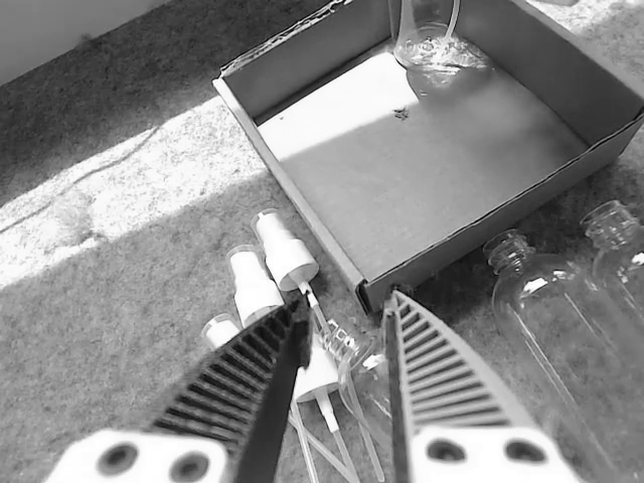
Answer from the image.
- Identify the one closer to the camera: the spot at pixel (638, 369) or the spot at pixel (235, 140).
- The spot at pixel (638, 369).
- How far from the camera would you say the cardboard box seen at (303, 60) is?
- 278 millimeters.
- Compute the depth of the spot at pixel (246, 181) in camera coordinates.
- 271 millimeters.
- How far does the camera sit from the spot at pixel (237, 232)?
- 258 millimeters.
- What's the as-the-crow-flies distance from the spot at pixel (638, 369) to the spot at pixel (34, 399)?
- 291 millimeters.
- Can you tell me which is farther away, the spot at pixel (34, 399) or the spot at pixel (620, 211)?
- The spot at pixel (34, 399).
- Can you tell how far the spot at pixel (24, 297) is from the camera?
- 272 millimeters.
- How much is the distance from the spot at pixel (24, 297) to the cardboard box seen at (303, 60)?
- 220 millimeters.
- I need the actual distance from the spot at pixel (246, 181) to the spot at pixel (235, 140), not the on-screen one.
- 33 millimeters.
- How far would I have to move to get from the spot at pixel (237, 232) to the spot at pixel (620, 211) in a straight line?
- 187 millimeters.
